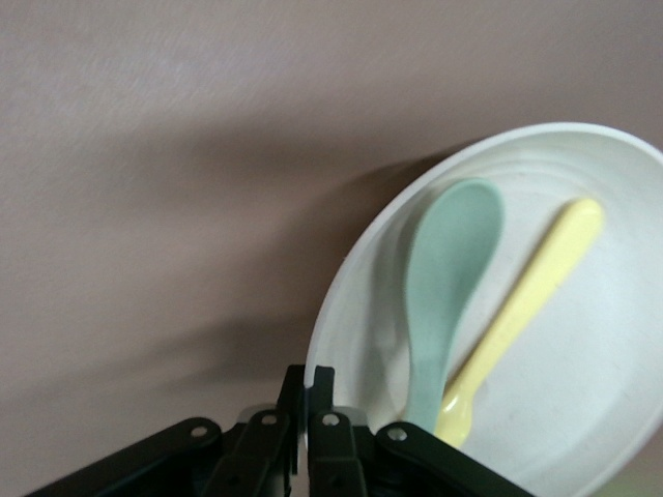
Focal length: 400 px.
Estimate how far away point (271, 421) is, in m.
0.119
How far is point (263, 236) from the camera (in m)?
0.165
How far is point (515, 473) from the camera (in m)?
0.211
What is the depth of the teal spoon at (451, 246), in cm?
17.1
